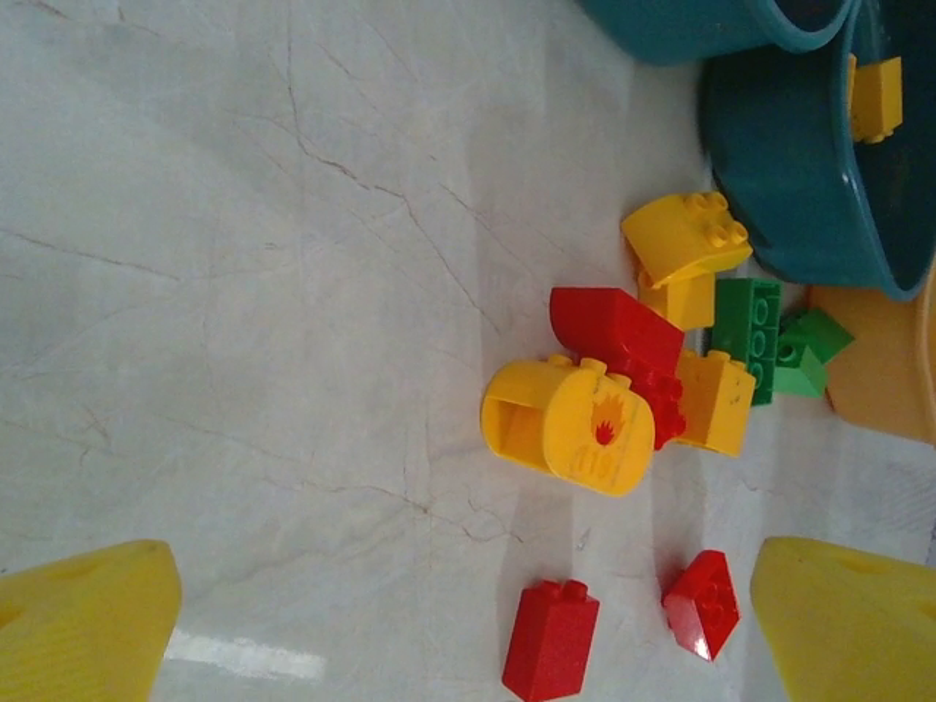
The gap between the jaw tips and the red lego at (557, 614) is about 15 centimeters.
